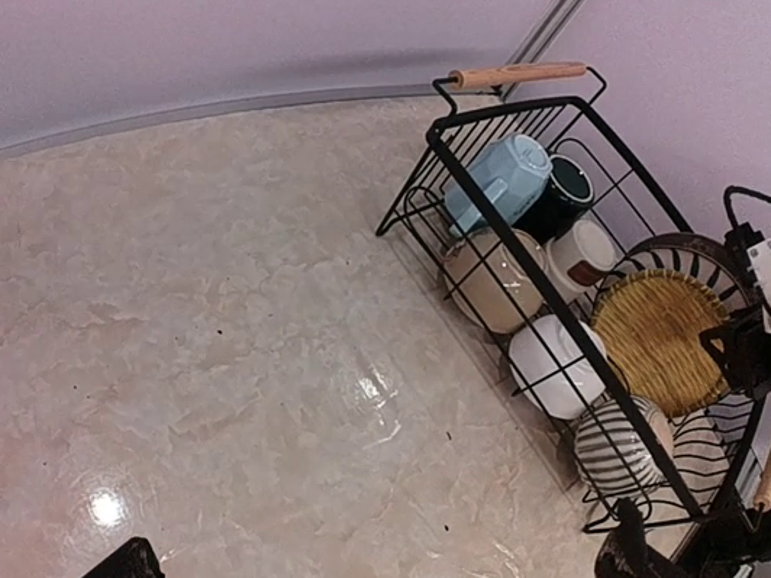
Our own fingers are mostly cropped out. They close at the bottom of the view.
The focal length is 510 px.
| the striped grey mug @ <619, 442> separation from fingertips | 0.39 metres |
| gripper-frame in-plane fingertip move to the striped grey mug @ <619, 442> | right 0.22 metres / down 0.20 metres |
